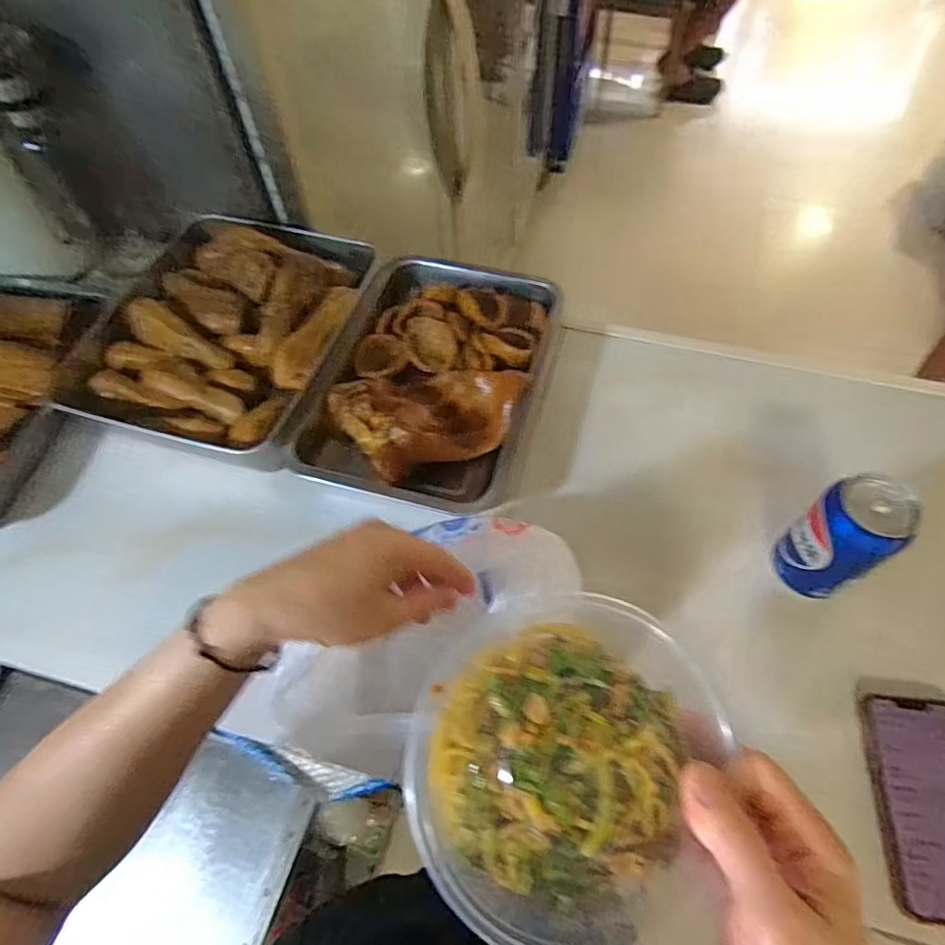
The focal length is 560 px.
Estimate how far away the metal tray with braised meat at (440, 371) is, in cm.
58.6
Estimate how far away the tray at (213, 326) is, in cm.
59.4
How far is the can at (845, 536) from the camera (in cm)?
44.7
